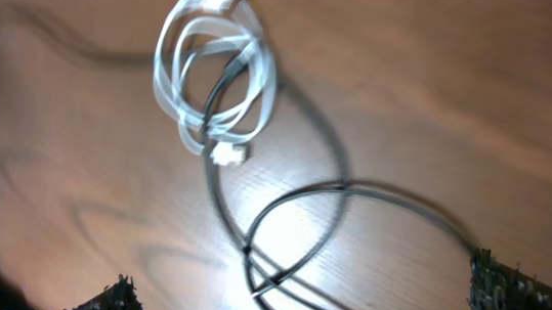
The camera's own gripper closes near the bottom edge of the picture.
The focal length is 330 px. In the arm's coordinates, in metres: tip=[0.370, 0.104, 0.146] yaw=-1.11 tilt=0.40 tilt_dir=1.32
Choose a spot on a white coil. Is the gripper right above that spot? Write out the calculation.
White coil: pixel (237, 32)
Where the gripper would land: (358, 189)
Error right in the picture ~ -0.095 m
Error up in the picture ~ 0.115 m
Picture right, in the arm's axes = (cos(yaw), sin(yaw)) = (cos(-1.11), sin(-1.11)) = (0.445, -0.896)
Picture up, in the arm's axes = (-sin(yaw), cos(yaw)) = (0.896, 0.445)
Move = error right * picture right + error up * picture up = -0.095 * (0.445, -0.896) + 0.115 * (0.896, 0.445) = (0.061, 0.136) m
Target = tip + move = (0.370, 0.104) + (0.061, 0.136) = (0.431, 0.240) m
Length of the move = sqrt(0.061**2 + 0.136**2) = 0.149 m
Lined up (within 0.02 m)? 0.149 >= 0.02, so no
